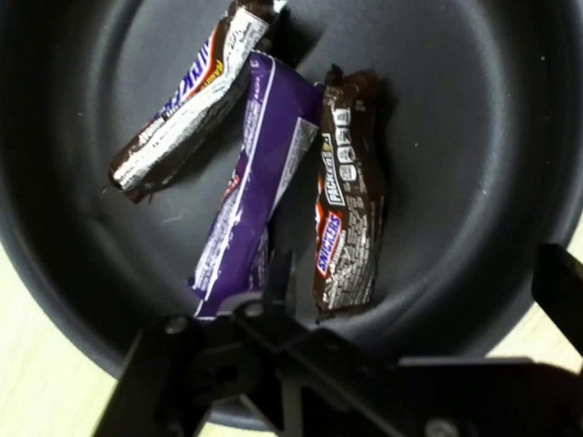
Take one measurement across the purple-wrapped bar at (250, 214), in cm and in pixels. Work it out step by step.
Real size ≈ 12.0 cm
Endpoints: (227, 298), (291, 69)
Size in pixels = √((291 - 227)² + (298 - 69)²) = 238 px
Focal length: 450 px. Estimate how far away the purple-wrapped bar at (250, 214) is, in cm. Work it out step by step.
Distance from the camera = focal length · real size / size in pixels = 450 · 12.0 / 238 = 22.7 cm
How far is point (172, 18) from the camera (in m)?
0.24
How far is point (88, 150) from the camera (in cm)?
26.3
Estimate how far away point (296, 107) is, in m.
0.21
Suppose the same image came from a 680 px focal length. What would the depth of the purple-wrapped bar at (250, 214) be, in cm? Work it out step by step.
Distance from the camera = focal length · real size / size in pixels = 680 · 12.0 / 238 = 34.3 cm
